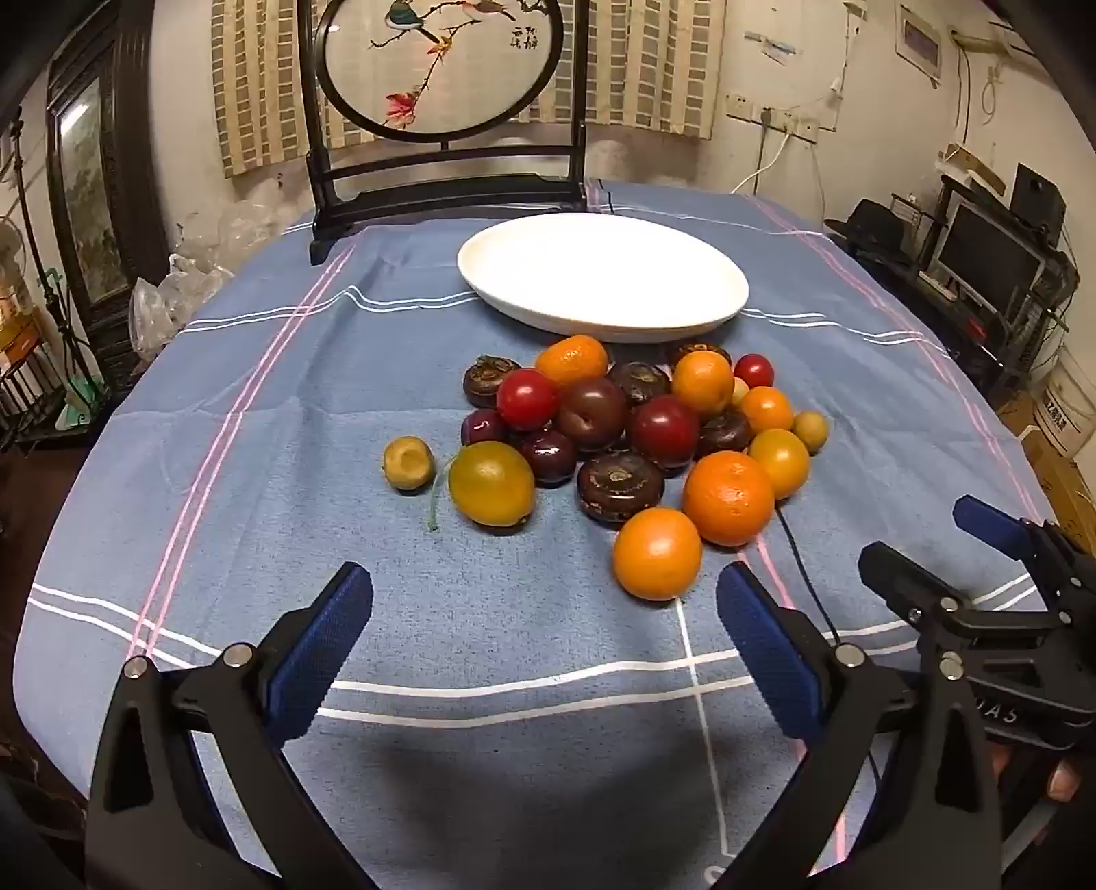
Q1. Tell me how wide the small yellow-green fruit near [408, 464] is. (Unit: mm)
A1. 27mm, roughly.

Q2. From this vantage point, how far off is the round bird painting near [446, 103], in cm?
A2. Roughly 37.6cm from the viewpoint.

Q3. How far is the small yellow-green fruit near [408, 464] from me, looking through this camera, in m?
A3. 0.201m, roughly.

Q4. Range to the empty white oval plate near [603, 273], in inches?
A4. Roughly 14.8in.

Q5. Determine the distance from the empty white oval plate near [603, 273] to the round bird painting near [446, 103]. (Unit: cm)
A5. 31.1cm

